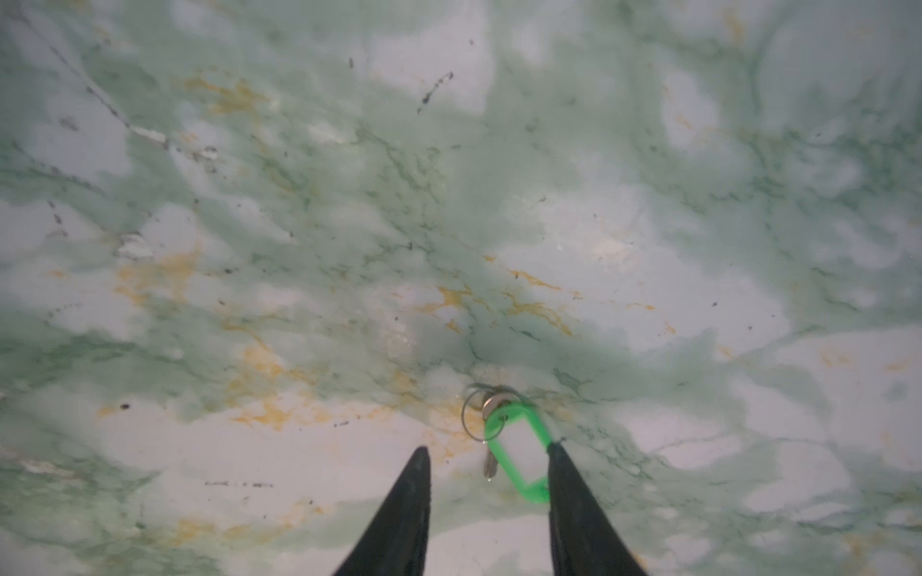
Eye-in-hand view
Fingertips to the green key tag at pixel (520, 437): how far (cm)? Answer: Around 4.3 cm to the green key tag at pixel (520, 437).
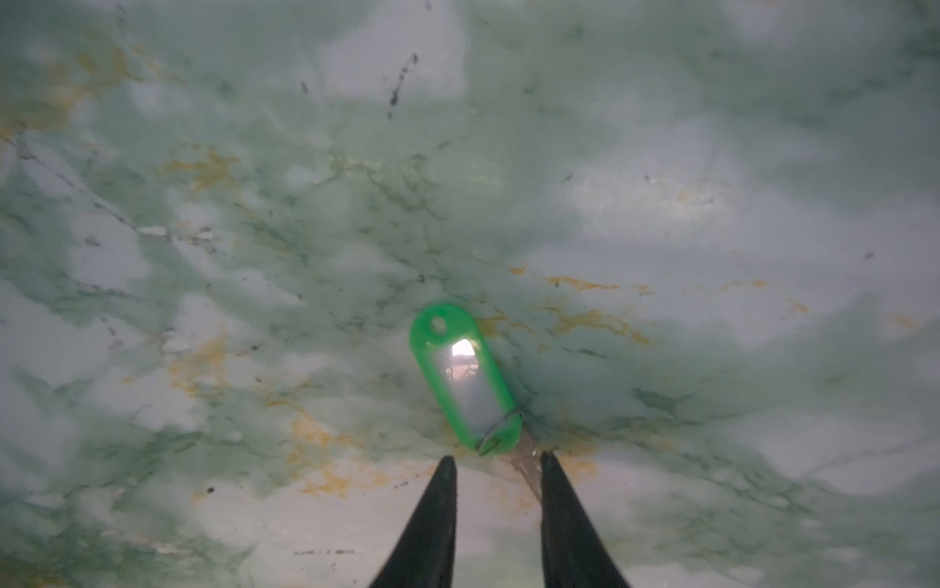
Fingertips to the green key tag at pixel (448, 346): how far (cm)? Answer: Around 3.7 cm to the green key tag at pixel (448, 346).
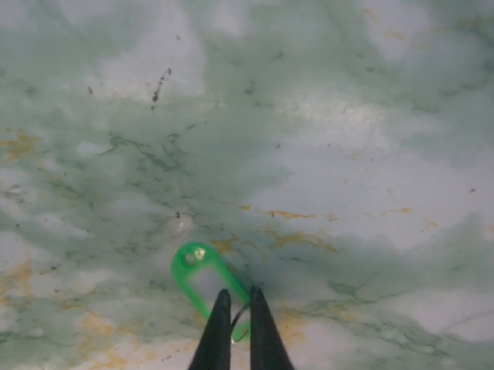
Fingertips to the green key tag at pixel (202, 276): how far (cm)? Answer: Around 1.8 cm to the green key tag at pixel (202, 276).
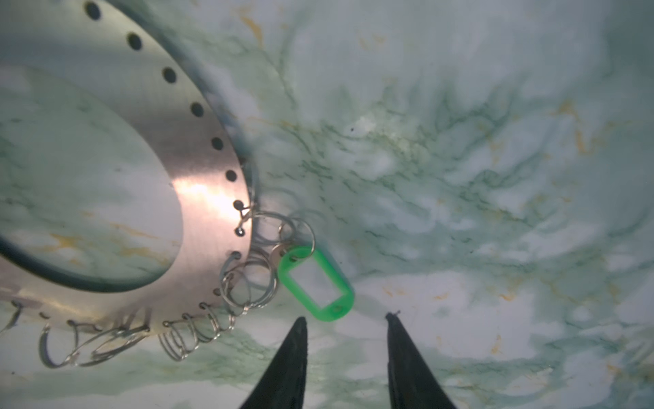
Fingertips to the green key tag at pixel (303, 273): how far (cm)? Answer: Around 3.2 cm to the green key tag at pixel (303, 273).
